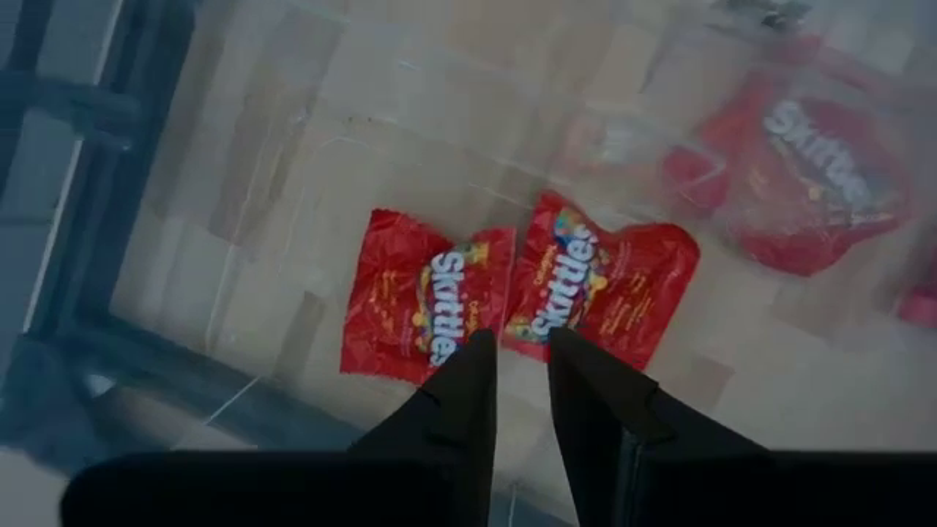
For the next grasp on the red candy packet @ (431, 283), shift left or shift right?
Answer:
Left
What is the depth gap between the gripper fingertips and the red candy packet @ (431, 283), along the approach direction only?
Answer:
0.094 metres
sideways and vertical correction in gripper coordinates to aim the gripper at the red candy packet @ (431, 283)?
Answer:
Left by 0.028 metres, down by 0.021 metres
